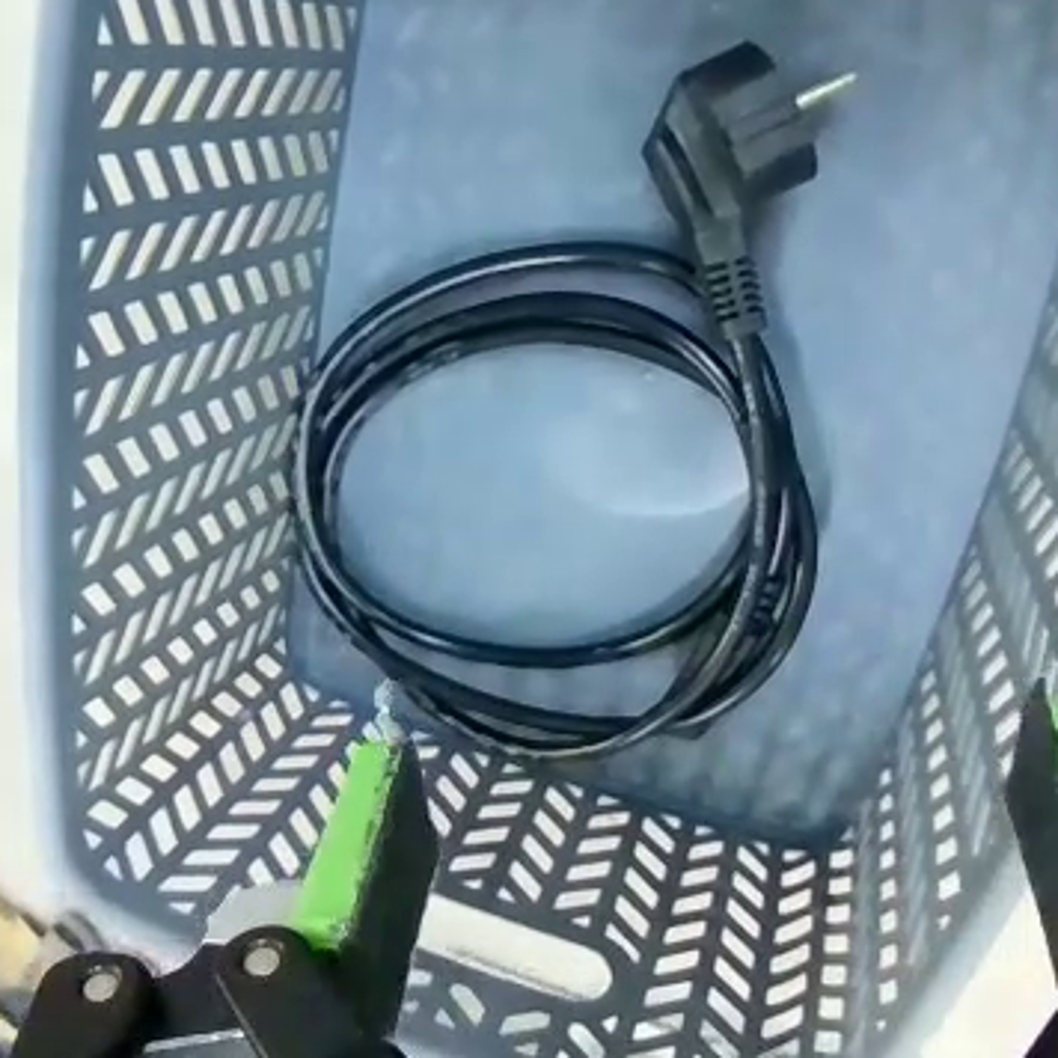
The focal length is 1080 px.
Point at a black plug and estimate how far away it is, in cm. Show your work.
Location: (732, 135)
Edges: (645, 151), (774, 198)
Size in pixels = √((774 − 645)² + (198 − 151)²) = 137 px
Actual size ≈ 3.2 cm
Distance from the camera = focal length × actual size ÷ size in pixels = 1080 × 3.2 ÷ 137 = 25.2 cm
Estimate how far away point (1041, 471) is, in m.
0.226
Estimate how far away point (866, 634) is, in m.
0.296
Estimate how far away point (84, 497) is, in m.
0.242
